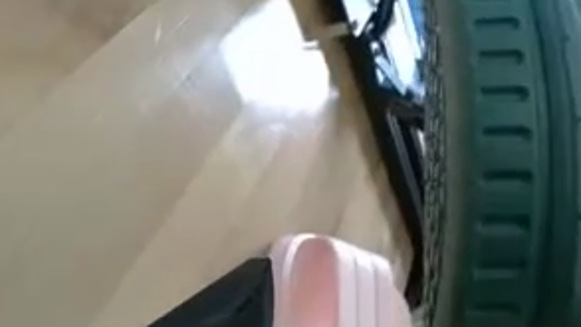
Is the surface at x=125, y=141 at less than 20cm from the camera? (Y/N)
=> N.
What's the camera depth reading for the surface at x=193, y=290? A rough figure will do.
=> 37cm.
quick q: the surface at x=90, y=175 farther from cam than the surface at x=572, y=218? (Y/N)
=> Y.
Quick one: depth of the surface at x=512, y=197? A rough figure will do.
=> 8cm.
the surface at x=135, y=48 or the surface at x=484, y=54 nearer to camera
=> The surface at x=484, y=54.
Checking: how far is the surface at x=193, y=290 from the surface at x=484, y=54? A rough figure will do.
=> 31cm.
